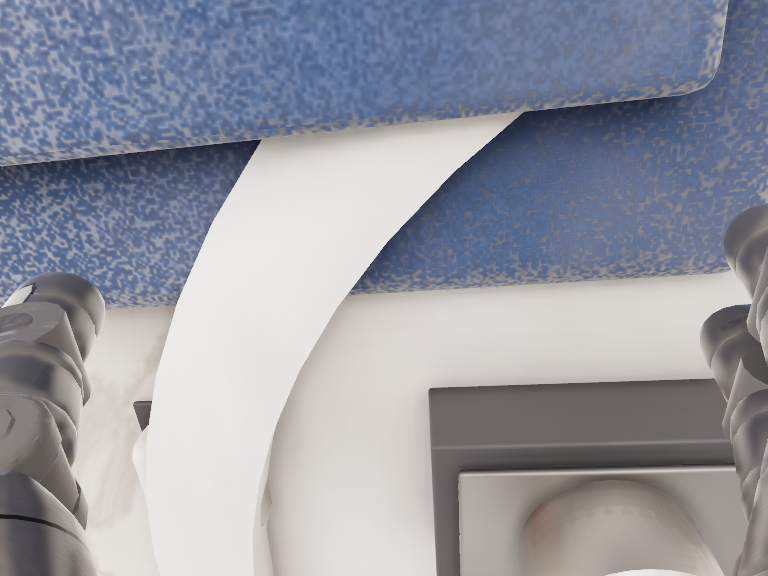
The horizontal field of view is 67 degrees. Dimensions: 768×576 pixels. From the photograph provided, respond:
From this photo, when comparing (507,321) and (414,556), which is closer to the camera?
(507,321)

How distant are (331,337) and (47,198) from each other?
11.2 centimetres

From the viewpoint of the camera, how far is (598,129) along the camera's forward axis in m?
0.18

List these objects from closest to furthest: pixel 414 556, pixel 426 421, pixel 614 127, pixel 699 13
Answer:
pixel 699 13 → pixel 614 127 → pixel 426 421 → pixel 414 556

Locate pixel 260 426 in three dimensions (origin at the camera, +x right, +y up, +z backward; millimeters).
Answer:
(-48, -53, -226)

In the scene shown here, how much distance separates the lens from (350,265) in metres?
0.19

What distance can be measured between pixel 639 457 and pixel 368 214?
0.436 ft

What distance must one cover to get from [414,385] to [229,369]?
0.08 metres

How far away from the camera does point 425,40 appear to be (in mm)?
150

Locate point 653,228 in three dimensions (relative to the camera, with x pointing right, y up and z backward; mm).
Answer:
(89, 20, -194)

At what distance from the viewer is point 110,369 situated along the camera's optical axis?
26.7 cm

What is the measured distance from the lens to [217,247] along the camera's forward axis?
7.89 inches

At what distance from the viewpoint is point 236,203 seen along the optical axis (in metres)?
0.19

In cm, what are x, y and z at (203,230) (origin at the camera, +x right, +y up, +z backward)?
(-6.2, 2.0, -20.1)

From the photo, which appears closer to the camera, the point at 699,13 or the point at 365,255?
the point at 699,13

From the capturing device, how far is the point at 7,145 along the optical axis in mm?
168

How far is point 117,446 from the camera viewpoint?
0.947 feet

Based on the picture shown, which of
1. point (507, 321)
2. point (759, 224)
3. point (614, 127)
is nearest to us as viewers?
point (759, 224)

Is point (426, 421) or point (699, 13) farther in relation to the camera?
point (426, 421)

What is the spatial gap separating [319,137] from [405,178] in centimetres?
2.9

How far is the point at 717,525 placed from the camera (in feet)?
0.73

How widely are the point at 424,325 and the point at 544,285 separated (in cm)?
4.9

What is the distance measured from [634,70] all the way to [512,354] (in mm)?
121
